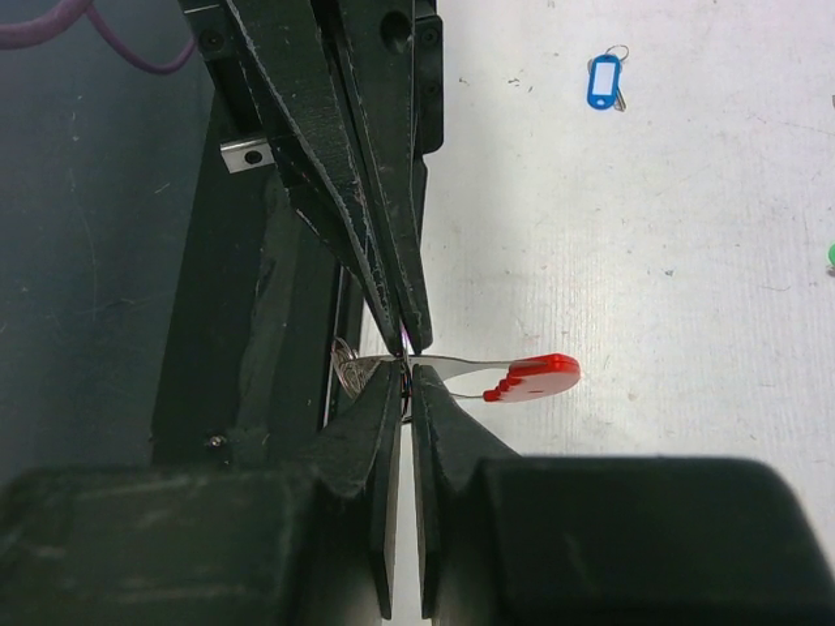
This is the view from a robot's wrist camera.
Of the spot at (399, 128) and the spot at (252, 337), the spot at (252, 337) is lower.
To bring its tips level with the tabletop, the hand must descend 221 millimetres.
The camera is 368 millimetres above the tabletop.
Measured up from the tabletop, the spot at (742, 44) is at 0 millimetres.
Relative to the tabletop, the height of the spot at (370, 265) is 243 millimetres.
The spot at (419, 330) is 232 millimetres above the tabletop.
